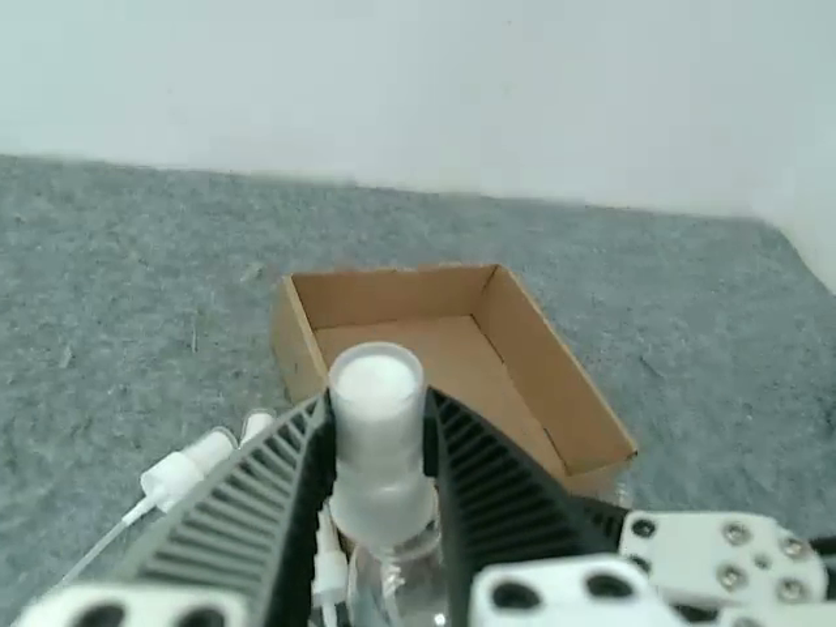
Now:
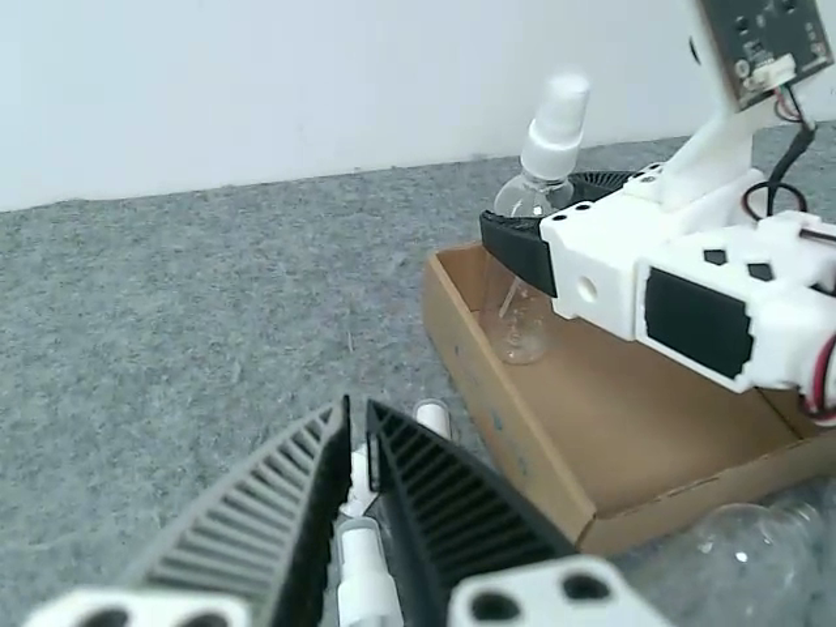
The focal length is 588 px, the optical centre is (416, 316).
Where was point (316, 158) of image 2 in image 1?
[188, 152]
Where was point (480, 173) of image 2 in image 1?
[348, 198]
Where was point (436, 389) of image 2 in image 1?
[271, 399]
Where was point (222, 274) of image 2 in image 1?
[66, 254]
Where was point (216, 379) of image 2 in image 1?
[42, 362]
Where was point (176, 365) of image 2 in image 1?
[1, 341]
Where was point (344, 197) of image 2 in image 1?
[211, 196]
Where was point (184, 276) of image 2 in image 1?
[23, 248]
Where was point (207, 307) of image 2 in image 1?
[43, 285]
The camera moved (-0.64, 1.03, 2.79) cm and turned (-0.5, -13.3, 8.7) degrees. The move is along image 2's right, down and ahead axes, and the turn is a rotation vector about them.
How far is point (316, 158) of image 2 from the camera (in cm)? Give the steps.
Same point in image 1: (188, 152)
Lens distortion: small
With the camera's turn undone = (188, 152) rotated by (0.5, 13.3, -8.7) degrees = (313, 181)
Disparity in y = 181 - 158 = 23 px
Pixels from centre = 181 - 316 = -135 px
Depth = (focal length * move down - pixels from centre * move ahead) / disparity = (588 * 1.03 - (-135) * 2.79) / 23 = (605.64 - (-376.65)) / 23 = 982.29 / 23 = 42.7 cm
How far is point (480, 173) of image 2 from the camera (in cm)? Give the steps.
Same point in image 1: (348, 198)
Lens distortion: small
With the camera's turn undone = (348, 198) rotated by (0.5, 13.3, -8.7) degrees = (467, 194)
Disparity in y = 194 - 173 = 21 px
Pixels from centre = 194 - 316 = -122 px
Depth = (focal length * move down - pixels from centre * move ahead) / disparity = (588 * 1.03 - (-122) * 2.79) / 21 = (605.64 - (-340.38)) / 21 = 946.02 / 21 = 45.0 cm
